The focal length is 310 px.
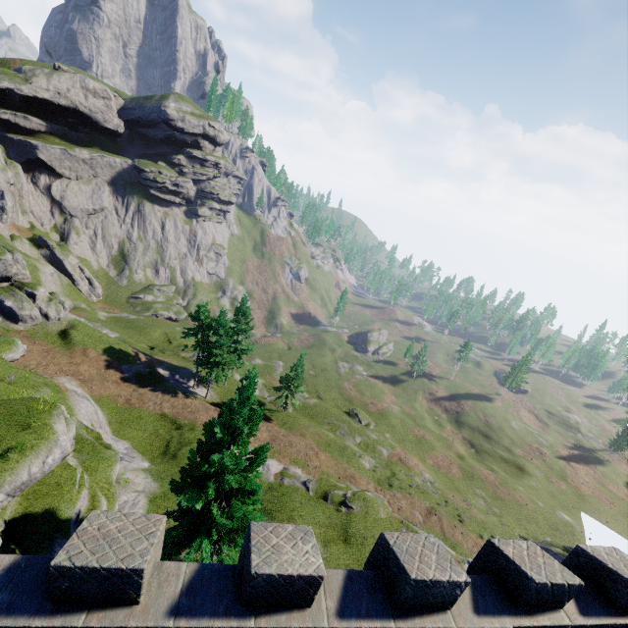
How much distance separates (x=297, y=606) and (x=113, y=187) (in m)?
83.3

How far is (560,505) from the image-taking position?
5228 centimetres

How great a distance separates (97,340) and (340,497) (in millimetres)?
33773

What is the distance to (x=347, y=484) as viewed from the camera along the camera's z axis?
32.3m

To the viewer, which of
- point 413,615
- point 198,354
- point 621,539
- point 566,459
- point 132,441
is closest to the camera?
point 413,615

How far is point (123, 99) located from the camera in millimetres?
69812

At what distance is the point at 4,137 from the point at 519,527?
10767cm

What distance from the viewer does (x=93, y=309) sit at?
5712cm

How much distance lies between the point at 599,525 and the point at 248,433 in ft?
219

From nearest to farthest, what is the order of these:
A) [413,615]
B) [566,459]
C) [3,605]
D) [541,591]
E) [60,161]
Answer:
[3,605] < [413,615] < [541,591] < [60,161] < [566,459]

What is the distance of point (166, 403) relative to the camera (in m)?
37.1

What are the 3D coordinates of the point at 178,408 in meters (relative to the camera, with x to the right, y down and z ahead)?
(-16.08, 11.20, 37.16)

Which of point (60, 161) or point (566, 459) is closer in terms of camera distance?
point (60, 161)

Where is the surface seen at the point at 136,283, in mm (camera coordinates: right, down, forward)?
(-38744, -6761, 68688)

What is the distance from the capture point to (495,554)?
7570 mm

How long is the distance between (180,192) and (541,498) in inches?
3737

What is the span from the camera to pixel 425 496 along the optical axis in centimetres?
4050

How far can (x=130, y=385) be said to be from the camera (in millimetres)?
37500

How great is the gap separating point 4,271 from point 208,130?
182 ft

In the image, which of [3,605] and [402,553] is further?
[402,553]

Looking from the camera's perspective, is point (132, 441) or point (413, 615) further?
point (132, 441)

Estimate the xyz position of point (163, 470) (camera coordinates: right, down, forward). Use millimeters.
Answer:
(-13042, 13551, 27188)

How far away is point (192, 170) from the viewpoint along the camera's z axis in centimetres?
7575
